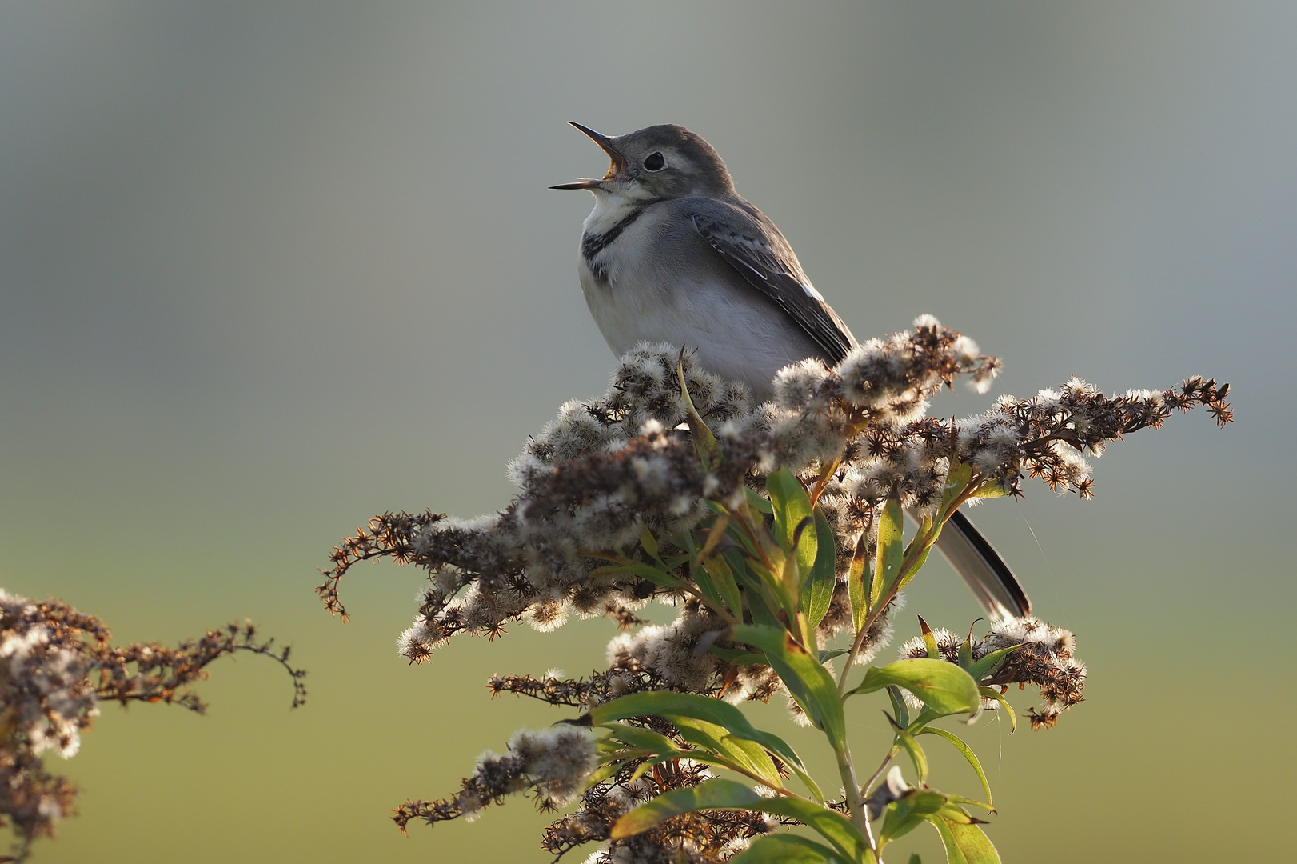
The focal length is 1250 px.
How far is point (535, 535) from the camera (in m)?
0.308
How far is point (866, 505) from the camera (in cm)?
35.0
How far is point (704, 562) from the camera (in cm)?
32.4
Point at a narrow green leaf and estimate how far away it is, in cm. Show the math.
Location: (744, 801)
Edge pixels: (623, 816), (864, 837)
Apparent size = sqrt((864 - 623)^2 + (837 - 816)^2) = 242 px
Actual size: about 5.8 cm
Distance from the camera = focal length * actual size / apparent size = 1250 * 5.8 / 242 = 30.0 cm
